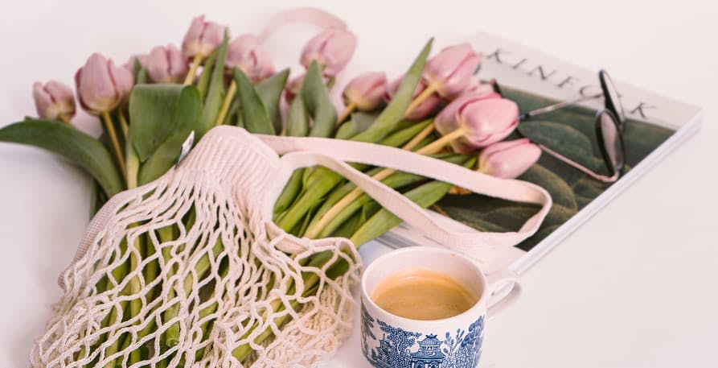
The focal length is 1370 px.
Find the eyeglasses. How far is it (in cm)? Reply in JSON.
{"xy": [603, 129], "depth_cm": 113.2}
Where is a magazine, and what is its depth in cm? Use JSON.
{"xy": [564, 139], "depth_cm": 116.1}
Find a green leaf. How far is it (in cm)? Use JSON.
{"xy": [369, 135], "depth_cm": 108.9}
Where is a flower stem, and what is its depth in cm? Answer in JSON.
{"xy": [378, 177], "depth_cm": 106.2}
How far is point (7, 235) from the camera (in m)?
1.053
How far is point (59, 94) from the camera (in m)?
1.136
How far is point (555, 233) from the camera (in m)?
1.036
